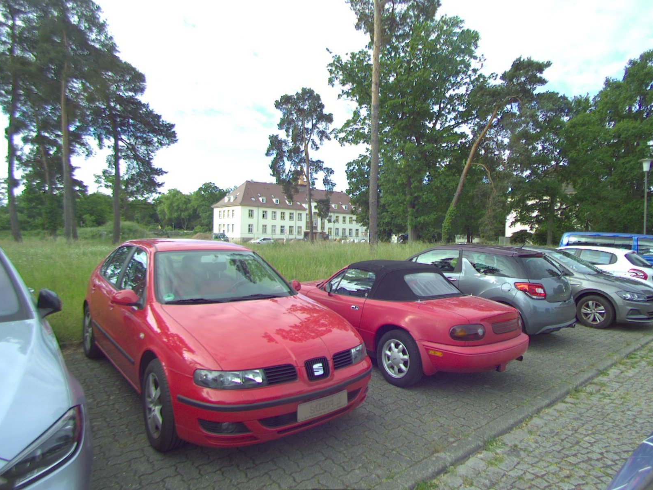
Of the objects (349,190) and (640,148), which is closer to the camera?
(640,148)

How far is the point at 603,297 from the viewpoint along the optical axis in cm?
759

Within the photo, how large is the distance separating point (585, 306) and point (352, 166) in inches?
2752

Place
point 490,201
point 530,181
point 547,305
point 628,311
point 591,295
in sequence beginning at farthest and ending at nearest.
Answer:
point 530,181 → point 490,201 → point 591,295 → point 628,311 → point 547,305

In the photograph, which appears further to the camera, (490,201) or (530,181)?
(530,181)

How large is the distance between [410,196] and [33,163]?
4232cm

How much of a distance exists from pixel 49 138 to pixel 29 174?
4.46 meters

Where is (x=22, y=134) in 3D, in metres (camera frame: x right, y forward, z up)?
(-32.04, 42.95, 11.17)

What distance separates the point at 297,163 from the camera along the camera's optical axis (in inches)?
2261

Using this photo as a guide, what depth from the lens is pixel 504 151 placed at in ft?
141

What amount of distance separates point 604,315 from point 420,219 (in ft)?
127

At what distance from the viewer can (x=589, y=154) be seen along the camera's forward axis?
162ft

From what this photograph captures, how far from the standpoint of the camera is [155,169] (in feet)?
147

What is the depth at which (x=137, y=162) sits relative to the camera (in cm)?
4327

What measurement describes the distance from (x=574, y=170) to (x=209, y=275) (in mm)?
56728

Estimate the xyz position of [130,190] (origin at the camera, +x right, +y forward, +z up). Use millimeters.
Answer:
(-21285, 44254, 5676)

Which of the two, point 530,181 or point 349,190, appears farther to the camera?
point 349,190

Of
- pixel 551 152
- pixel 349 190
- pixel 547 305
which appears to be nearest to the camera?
pixel 547 305

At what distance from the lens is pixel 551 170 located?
1993 inches

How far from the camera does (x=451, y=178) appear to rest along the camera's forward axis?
44.2 meters

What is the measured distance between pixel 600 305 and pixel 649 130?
206ft

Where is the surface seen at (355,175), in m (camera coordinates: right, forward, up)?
(5.16, 71.70, 11.91)

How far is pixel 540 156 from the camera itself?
1940 inches
